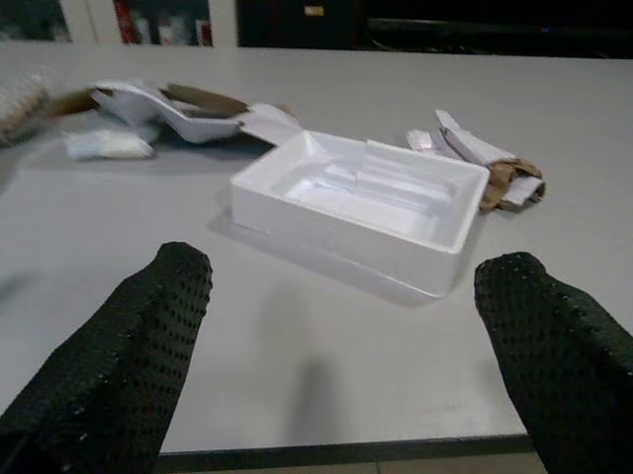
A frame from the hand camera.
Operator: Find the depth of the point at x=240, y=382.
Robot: 0.177m.
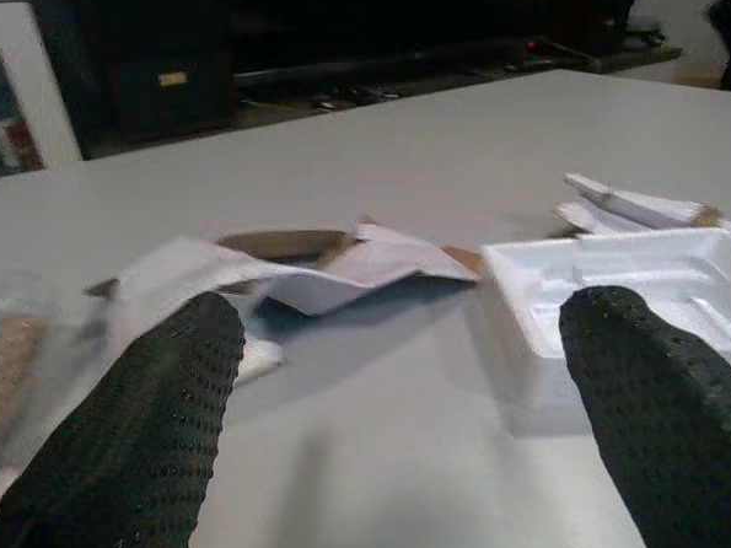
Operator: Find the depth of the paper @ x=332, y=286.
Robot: 0.258m.
